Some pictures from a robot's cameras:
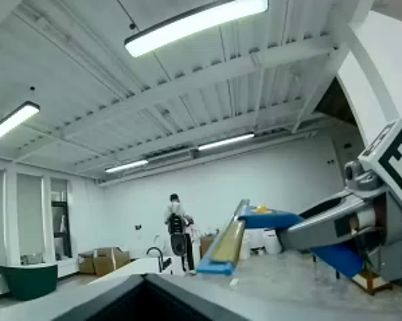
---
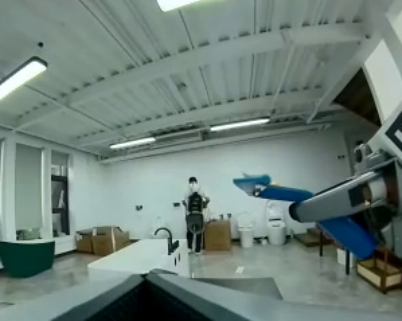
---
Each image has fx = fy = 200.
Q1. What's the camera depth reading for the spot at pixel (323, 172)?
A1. 16 feet.

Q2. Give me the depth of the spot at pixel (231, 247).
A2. 15 feet.

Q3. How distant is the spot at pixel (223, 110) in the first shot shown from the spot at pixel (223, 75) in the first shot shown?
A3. 4 feet.

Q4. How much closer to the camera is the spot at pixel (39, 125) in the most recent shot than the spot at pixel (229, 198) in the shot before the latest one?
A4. 7 feet.

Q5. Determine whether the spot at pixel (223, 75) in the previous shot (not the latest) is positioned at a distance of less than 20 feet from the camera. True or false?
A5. True.

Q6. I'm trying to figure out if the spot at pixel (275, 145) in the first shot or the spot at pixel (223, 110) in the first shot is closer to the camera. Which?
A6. The spot at pixel (223, 110) in the first shot.

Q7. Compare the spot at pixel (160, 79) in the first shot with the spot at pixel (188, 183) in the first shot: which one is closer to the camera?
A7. The spot at pixel (160, 79) in the first shot.

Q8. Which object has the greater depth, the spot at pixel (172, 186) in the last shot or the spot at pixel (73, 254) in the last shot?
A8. The spot at pixel (172, 186) in the last shot.

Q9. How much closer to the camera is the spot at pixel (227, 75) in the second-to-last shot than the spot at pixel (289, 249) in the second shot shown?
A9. 5 feet.

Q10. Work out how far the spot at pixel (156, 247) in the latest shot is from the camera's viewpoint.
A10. 8 feet.

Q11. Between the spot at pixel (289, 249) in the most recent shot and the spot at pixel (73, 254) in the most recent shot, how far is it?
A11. 15 feet.

